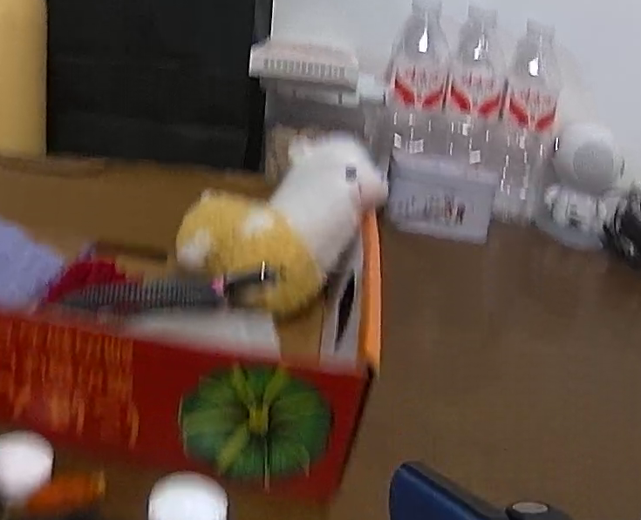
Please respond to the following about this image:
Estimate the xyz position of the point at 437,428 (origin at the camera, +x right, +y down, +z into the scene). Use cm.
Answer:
(6.3, 8.6, 32.8)

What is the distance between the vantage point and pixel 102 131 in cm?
63.6

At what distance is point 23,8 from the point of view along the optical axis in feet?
1.635

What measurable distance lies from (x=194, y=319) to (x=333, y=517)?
0.364 feet

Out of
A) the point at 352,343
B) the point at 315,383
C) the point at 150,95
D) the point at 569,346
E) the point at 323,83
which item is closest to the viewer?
the point at 315,383

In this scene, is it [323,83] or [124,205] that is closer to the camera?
[124,205]

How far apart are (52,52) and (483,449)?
56.3cm

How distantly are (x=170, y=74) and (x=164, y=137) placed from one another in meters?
0.065

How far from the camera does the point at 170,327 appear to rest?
0.288 m

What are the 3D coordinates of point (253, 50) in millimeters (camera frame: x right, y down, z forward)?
(-54, -187, 558)

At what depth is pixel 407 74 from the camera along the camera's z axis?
660 millimetres

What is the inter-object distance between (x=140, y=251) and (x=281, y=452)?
262mm

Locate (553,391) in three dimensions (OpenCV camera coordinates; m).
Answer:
(0.148, 0.078, 0.382)

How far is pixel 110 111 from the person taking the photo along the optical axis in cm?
62.8

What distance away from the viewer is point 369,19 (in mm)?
690

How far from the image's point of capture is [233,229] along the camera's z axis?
1.257 ft

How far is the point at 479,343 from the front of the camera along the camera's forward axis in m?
0.425

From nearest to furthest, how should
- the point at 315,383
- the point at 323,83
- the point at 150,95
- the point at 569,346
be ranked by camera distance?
the point at 315,383, the point at 569,346, the point at 323,83, the point at 150,95

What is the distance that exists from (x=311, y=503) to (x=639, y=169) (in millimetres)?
646

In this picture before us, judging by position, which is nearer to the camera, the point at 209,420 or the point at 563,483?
the point at 209,420

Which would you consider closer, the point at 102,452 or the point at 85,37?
the point at 102,452

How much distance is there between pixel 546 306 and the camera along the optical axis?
508 millimetres

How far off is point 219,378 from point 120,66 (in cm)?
47.7
